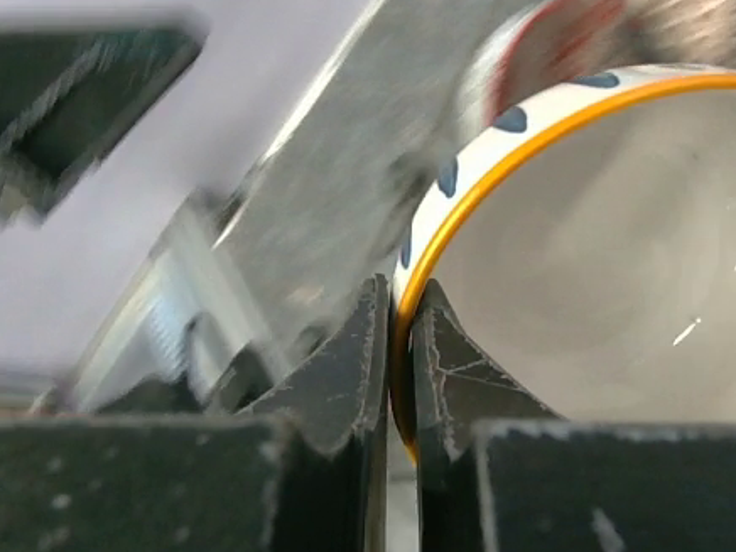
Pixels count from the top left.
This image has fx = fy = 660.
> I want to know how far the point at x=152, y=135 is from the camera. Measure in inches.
Somewhere near 26.0 in.
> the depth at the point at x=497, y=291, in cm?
16.1 cm.
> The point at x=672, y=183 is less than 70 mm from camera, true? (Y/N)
N.
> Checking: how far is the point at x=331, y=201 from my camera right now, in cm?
Maybe 57.0 cm.
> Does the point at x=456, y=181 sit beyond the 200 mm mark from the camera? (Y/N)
N.
